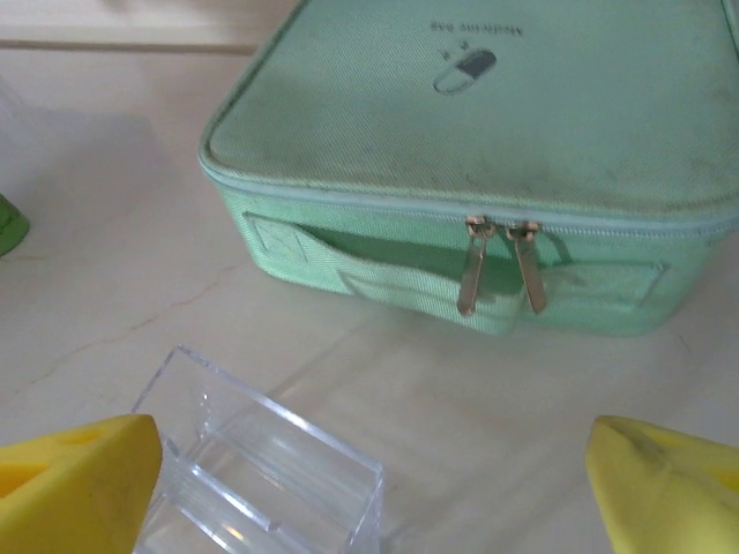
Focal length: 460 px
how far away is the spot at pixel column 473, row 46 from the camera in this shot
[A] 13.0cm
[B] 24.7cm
[B] 24.7cm
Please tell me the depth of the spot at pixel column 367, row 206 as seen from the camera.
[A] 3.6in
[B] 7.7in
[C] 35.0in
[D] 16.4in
[B] 7.7in
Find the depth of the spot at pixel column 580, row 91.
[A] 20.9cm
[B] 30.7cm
[A] 20.9cm
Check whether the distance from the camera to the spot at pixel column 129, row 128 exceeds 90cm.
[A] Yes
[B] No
[B] No
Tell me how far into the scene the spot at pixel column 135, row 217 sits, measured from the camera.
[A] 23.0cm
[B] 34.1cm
[B] 34.1cm
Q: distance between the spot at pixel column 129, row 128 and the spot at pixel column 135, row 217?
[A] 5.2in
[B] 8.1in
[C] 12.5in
[A] 5.2in
